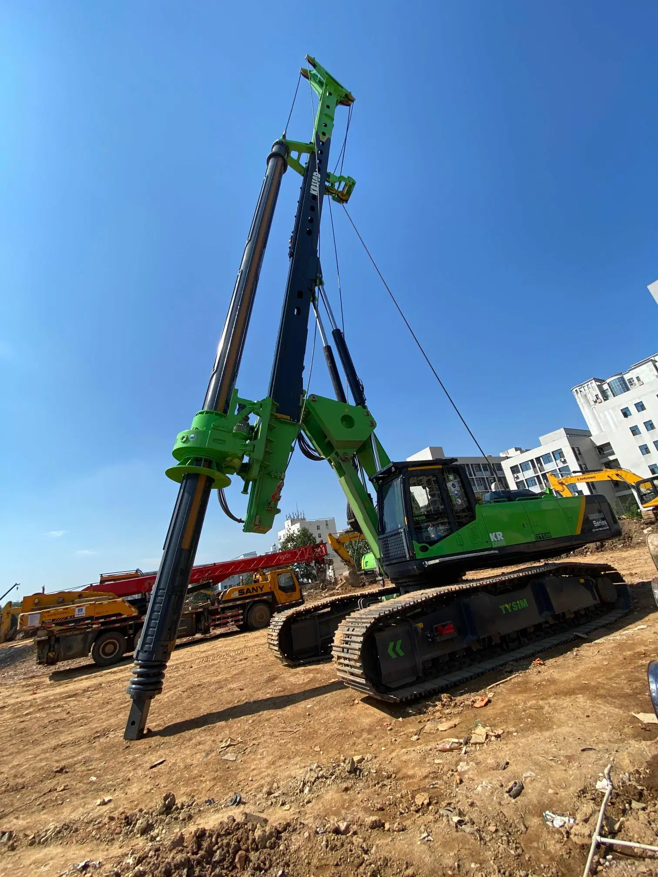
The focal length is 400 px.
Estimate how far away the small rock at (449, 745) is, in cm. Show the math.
Edge pixels: (436, 744), (463, 745)
True size ≈ 24.0 cm
Size in pixels = √((463 - 436)² + (745 - 744)²) = 27 px
Distance from the camera = focal length × true size / size in pixels = 400 × 24.0 / 27 = 355.6 cm
